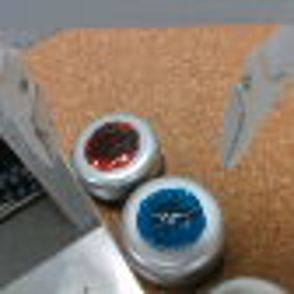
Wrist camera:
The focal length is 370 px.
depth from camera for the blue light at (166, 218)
About 22.4 cm.
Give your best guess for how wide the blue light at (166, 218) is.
About 4.1 cm.
